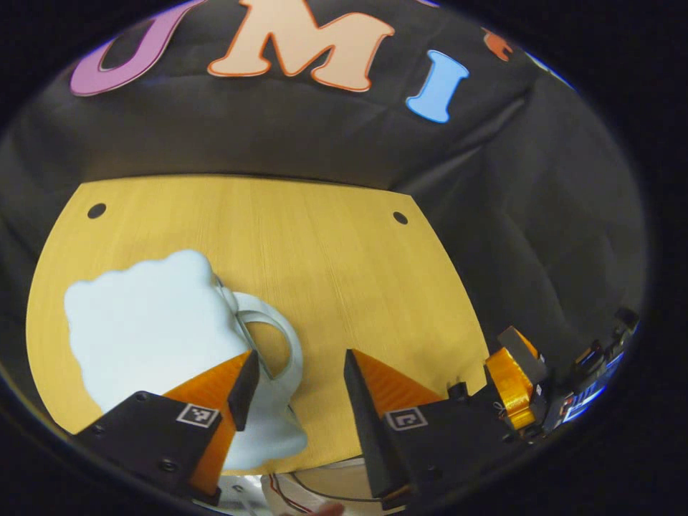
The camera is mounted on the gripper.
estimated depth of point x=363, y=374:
0.113 metres
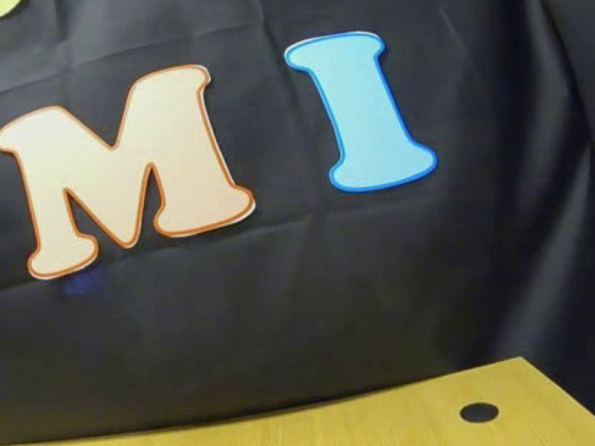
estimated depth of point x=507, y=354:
0.781 metres
